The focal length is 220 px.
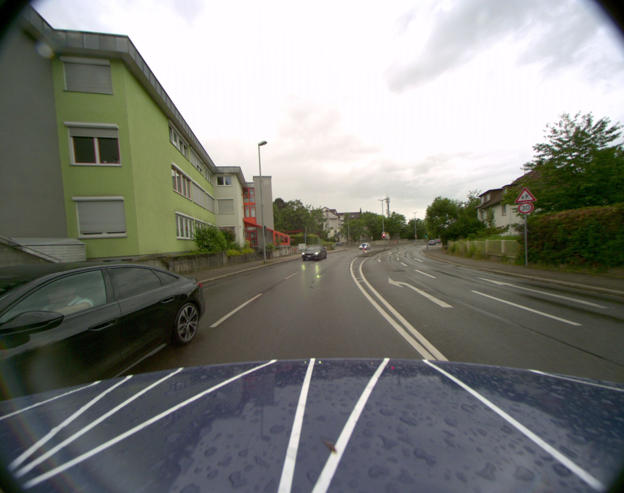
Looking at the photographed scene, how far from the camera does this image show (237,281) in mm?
10787

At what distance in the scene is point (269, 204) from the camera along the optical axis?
3317 cm

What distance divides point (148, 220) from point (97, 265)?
289cm

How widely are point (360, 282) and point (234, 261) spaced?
12192 mm

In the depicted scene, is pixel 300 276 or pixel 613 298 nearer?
pixel 613 298

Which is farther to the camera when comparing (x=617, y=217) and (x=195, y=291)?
(x=617, y=217)

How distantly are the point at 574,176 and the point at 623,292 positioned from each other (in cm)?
919

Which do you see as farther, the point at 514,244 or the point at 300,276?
the point at 514,244

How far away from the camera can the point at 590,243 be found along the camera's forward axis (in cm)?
846

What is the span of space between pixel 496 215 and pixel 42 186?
40581 millimetres

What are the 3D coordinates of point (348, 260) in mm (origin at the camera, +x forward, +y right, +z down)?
(22922, 3696, 1174)

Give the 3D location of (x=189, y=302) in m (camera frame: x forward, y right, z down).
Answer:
(3.77, -2.14, 0.92)

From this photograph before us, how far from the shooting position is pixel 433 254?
27.7 meters

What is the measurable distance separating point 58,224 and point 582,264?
21882 mm

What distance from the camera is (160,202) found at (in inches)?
495

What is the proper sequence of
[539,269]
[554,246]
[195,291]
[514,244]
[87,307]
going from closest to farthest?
[87,307], [195,291], [554,246], [539,269], [514,244]

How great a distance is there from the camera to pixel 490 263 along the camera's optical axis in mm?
14585

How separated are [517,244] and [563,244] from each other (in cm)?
327

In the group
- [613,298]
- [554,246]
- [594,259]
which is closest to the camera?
[613,298]

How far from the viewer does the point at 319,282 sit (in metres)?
10.1

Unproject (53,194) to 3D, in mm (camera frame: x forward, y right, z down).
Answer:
(9119, -10792, -2272)

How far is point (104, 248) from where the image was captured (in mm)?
9863

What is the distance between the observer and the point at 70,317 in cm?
239
